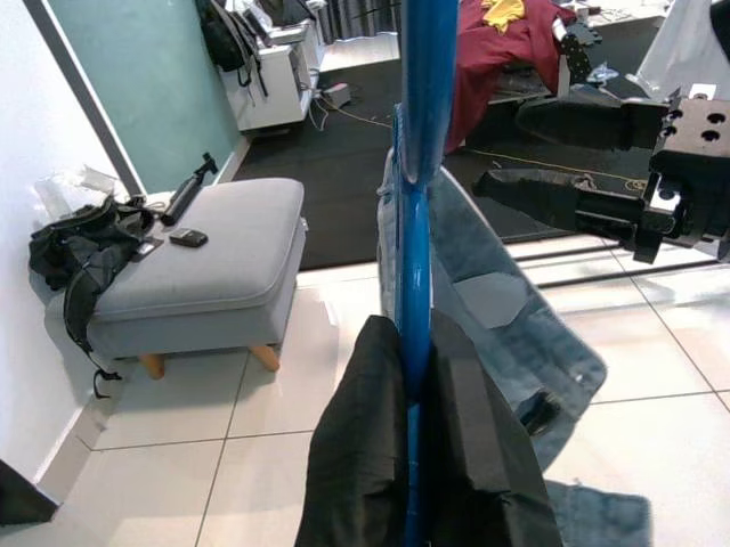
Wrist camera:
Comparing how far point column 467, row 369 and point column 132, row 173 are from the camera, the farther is point column 132, row 173.
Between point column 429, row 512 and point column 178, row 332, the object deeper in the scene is point column 178, row 332.
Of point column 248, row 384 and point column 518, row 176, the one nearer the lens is point column 518, row 176.
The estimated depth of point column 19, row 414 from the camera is 93.1 centimeters.
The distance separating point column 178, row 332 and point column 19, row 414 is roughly 33.1 centimeters.
